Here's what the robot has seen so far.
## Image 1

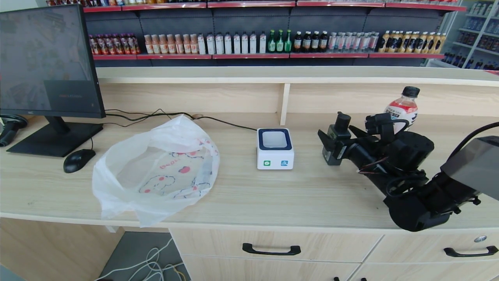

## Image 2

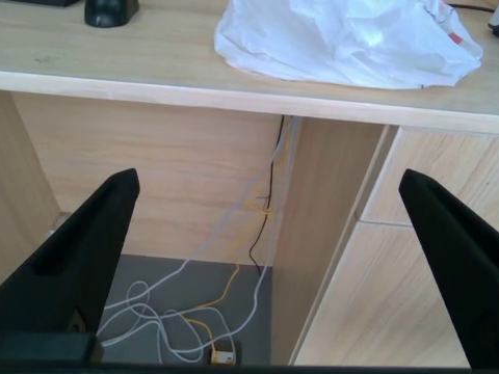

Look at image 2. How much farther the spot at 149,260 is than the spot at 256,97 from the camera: 82.8 centimeters.
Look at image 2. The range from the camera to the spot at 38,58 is 29.7 centimeters.
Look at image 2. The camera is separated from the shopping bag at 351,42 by 23.2 centimeters.
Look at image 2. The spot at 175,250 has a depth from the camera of 108.3 centimeters.
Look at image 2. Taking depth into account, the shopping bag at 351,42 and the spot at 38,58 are 26.2 centimeters apart.
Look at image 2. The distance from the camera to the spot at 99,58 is 30.5 centimeters.
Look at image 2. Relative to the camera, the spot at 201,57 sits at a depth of 31.9 centimeters.
